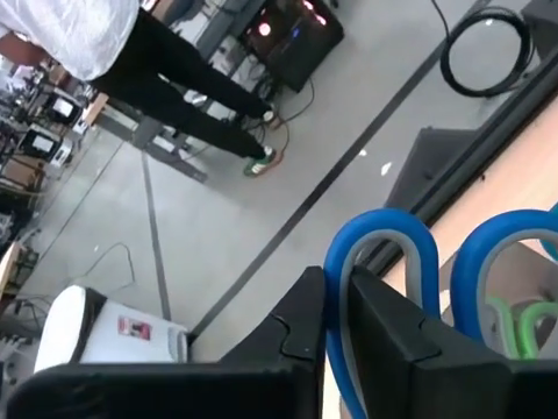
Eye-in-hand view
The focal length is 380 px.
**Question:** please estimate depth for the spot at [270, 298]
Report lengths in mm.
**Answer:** 1683

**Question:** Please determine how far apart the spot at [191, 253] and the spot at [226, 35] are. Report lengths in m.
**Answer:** 1.315

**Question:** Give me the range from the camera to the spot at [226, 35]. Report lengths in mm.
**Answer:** 2199

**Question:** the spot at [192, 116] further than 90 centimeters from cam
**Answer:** yep

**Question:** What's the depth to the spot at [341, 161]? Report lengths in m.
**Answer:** 1.746

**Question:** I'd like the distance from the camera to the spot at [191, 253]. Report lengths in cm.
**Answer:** 239.2

